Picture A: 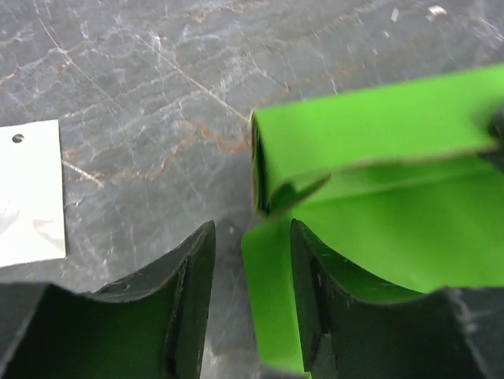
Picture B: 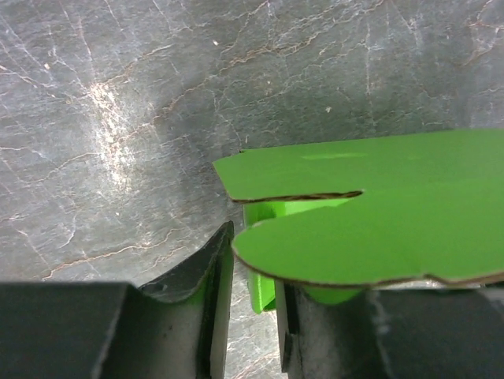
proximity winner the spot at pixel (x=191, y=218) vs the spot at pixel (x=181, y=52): the spot at pixel (x=181, y=52)
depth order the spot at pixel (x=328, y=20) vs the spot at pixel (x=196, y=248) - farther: the spot at pixel (x=196, y=248)
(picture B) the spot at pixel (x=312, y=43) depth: 14 centimeters
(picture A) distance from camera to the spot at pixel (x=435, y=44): 17 centimeters
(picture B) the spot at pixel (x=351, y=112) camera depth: 16 centimeters
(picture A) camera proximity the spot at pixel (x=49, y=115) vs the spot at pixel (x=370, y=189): the spot at pixel (x=370, y=189)
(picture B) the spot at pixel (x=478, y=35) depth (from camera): 16 centimeters
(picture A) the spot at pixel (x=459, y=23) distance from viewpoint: 17 centimeters
